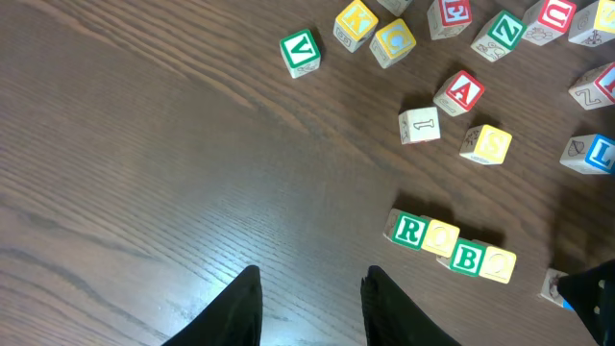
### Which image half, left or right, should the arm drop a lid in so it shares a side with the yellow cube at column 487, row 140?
right

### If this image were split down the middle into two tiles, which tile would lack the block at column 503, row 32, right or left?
left

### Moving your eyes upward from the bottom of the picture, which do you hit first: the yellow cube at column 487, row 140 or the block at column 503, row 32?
the yellow cube

